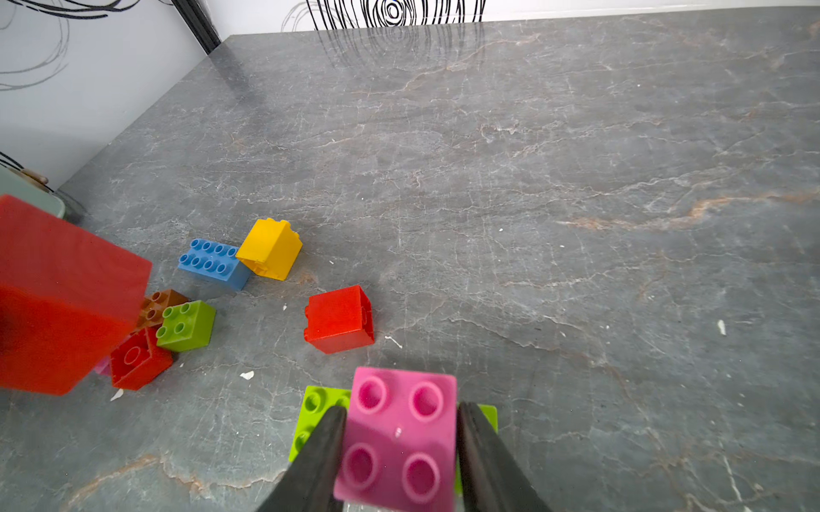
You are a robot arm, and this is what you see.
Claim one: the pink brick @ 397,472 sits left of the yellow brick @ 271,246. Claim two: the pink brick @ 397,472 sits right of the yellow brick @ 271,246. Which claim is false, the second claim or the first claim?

the first claim

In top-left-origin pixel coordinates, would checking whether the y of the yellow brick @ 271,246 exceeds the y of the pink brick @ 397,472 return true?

no

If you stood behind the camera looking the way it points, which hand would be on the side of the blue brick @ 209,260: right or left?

left

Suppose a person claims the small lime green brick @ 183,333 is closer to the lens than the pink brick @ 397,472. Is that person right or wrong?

wrong

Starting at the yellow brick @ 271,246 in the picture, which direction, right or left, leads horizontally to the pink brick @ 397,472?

right

